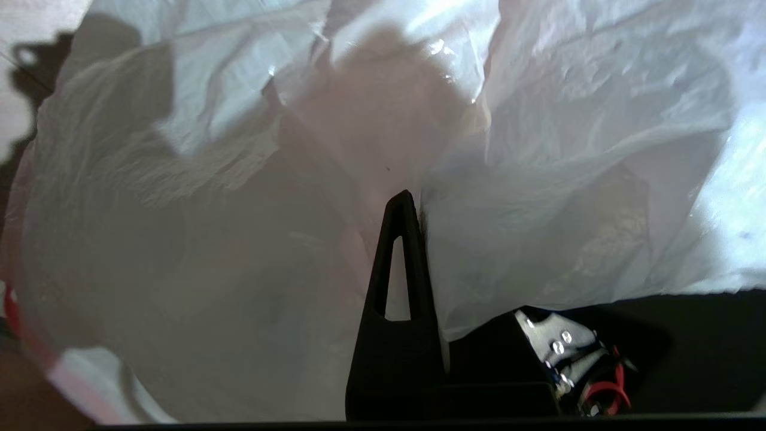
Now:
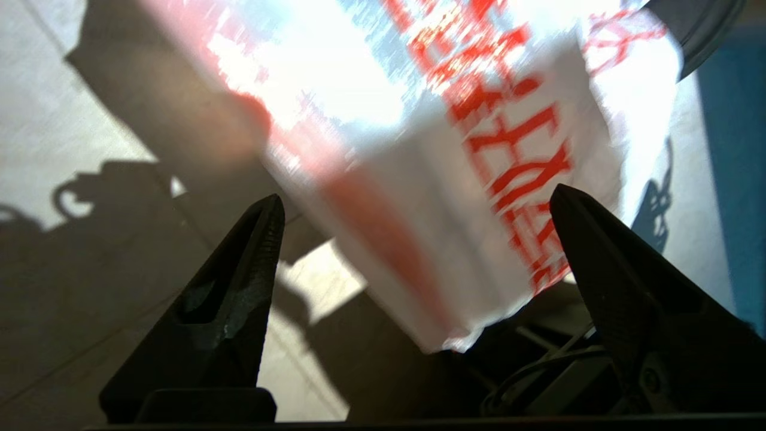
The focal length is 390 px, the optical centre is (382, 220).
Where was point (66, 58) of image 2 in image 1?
out of view
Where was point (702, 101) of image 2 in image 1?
out of view
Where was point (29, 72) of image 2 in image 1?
out of view
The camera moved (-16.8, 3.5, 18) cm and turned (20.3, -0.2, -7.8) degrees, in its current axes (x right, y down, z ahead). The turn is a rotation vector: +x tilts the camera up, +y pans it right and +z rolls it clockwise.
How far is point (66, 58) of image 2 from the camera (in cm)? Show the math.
Match in image 1: out of view, so can't triangulate
Depth by eye ≈ 31.5 cm
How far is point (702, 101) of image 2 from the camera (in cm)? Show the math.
Match in image 1: out of view, so can't triangulate
Depth by eye ≈ 66.2 cm
